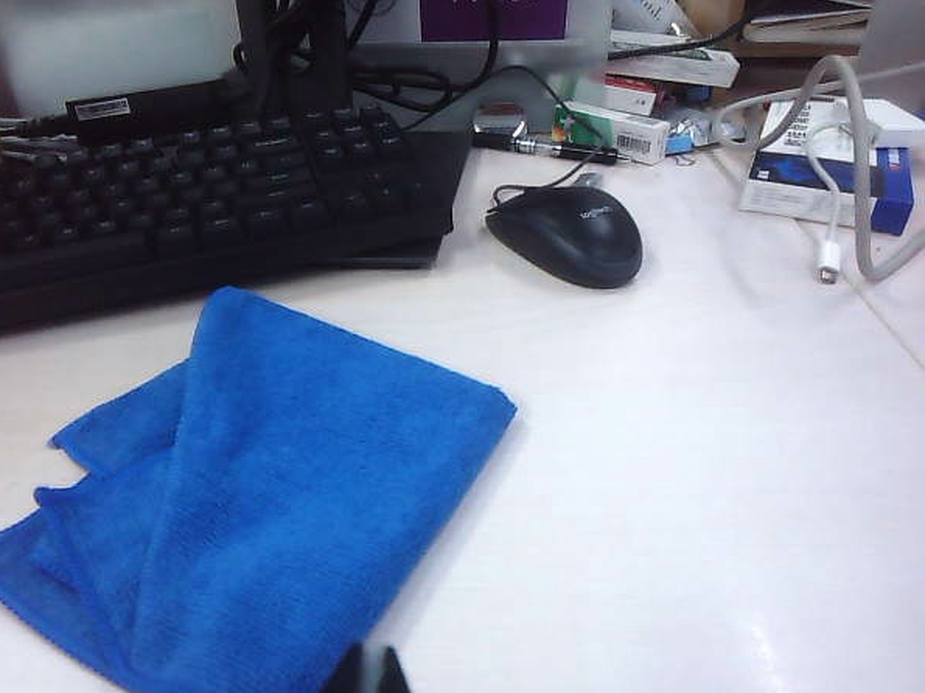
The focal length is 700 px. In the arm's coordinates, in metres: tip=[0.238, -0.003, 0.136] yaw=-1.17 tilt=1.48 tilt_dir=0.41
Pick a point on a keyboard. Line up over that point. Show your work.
Keyboard: pixel (165, 199)
Spot straight below the gripper: below the picture
Gap right in the picture ≈ -0.155 m
Gap up in the picture ≈ 0.329 m
Picture right, in the arm's axes = (cos(yaw), sin(yaw)) = (cos(-1.17), sin(-1.17)) = (0.390, -0.921)
Picture up, in the arm's axes = (-sin(yaw), cos(yaw)) = (0.921, 0.390)
Move = gap right * picture right + gap up * picture up = -0.155 * (0.390, -0.921) + 0.329 * (0.921, 0.390) = (0.243, 0.271) m
Goal = tip + move = (0.238, -0.003) + (0.243, 0.271) = (0.481, 0.268) m
Length of the move = sqrt(0.243^2 + 0.271^2) = 0.364 m
Already lined up (within 0.02 m)? 0.364 >= 0.02, so no
